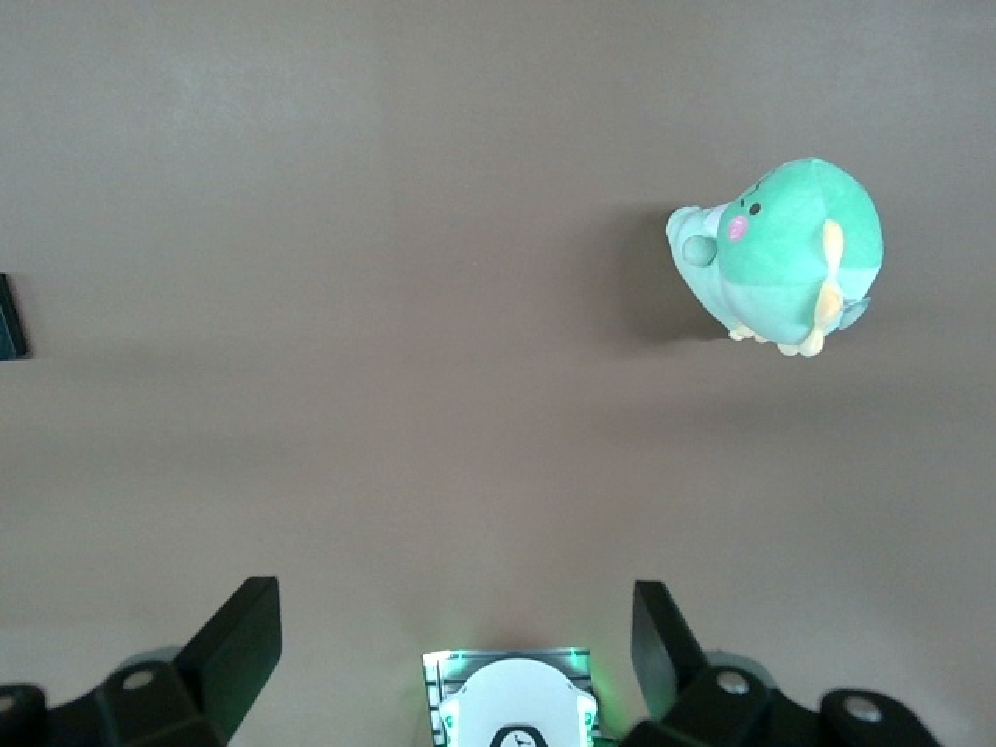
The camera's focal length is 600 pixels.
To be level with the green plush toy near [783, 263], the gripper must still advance 23.8 cm.
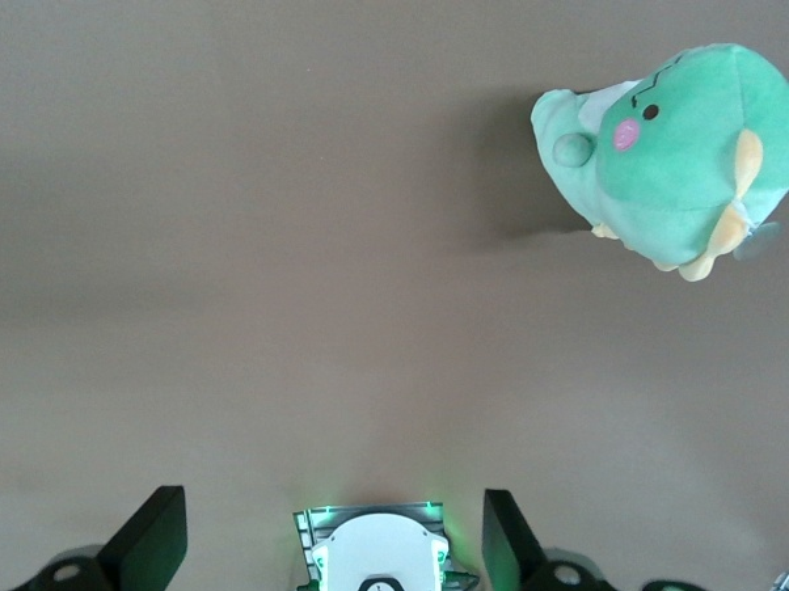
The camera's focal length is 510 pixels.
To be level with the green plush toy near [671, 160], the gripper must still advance 12.6 cm.
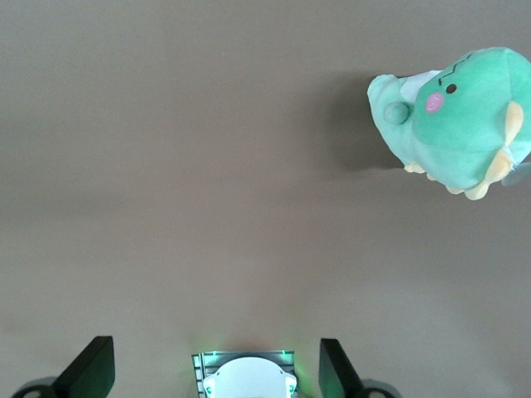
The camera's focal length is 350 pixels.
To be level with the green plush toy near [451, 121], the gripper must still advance 15.2 cm.
